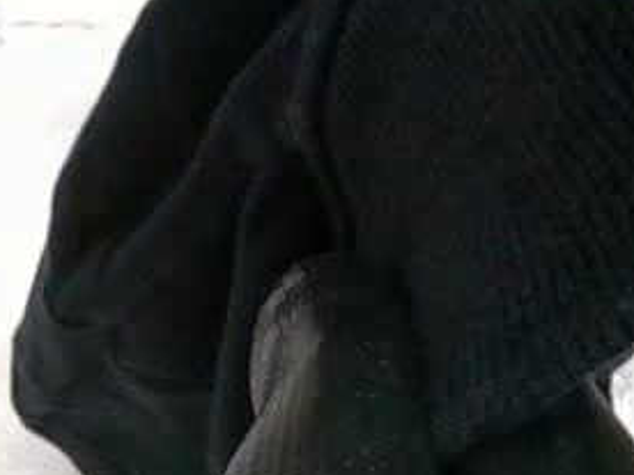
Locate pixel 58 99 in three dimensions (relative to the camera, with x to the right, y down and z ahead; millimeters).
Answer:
(-213, -114, 776)

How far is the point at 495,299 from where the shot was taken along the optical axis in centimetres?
6.4

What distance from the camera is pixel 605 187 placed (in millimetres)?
59

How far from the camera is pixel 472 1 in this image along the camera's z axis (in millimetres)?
68

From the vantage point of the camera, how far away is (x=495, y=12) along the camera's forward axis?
66 mm

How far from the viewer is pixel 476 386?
0.06 metres

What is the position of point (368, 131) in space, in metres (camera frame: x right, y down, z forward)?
(0.005, -0.009, 0.084)

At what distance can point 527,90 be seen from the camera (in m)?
0.06

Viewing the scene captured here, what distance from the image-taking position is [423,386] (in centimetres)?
6.6

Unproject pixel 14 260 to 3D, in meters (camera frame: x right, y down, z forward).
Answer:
(-0.230, 0.018, 0.718)

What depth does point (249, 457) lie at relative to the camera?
0.205ft

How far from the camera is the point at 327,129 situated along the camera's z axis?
0.291 ft
